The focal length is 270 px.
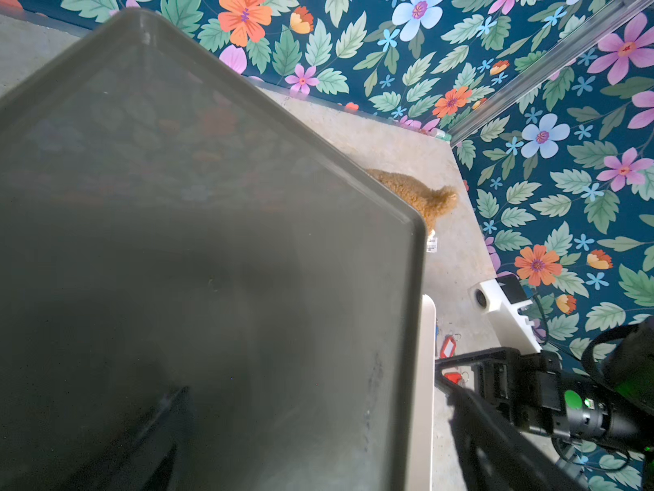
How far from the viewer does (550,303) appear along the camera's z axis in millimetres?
613

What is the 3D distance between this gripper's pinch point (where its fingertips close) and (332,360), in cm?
4.2

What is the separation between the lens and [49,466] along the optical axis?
0.249 ft

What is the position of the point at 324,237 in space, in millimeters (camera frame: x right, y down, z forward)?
(-2, -4, 154)

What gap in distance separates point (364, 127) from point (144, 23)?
1.590ft

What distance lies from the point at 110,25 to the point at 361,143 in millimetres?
468

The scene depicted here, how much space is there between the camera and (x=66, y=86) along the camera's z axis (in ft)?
0.352

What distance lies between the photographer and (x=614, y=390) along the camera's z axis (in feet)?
0.766

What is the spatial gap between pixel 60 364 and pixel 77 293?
2.1cm

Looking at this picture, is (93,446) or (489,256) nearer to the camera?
(93,446)

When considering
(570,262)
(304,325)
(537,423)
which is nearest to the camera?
(304,325)

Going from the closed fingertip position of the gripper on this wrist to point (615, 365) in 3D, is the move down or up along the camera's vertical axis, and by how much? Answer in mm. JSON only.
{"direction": "down", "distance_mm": 42}

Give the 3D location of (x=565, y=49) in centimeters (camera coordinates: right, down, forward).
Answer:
(48.7, -37.4, 56.2)

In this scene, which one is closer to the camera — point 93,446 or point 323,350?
point 93,446

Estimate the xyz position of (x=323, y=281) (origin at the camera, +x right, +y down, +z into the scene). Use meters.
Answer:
(-0.002, 0.018, 0.148)

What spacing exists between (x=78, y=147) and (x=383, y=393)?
0.169 m

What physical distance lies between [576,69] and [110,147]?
0.806 m

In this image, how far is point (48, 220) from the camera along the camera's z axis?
93 millimetres

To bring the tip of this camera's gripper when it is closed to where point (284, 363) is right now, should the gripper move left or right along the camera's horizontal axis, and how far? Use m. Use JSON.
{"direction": "left", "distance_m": 0.019}

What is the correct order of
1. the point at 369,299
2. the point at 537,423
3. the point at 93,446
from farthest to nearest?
1. the point at 537,423
2. the point at 369,299
3. the point at 93,446

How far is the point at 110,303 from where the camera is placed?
0.095 meters

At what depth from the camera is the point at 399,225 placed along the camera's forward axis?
0.187 meters

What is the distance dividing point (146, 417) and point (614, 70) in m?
0.819

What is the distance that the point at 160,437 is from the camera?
77 mm

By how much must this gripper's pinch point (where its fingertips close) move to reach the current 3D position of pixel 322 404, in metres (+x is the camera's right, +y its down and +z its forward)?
(-0.002, 0.018, 0.032)

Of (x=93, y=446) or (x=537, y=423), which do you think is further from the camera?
(x=537, y=423)

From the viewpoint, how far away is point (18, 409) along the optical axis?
77 millimetres
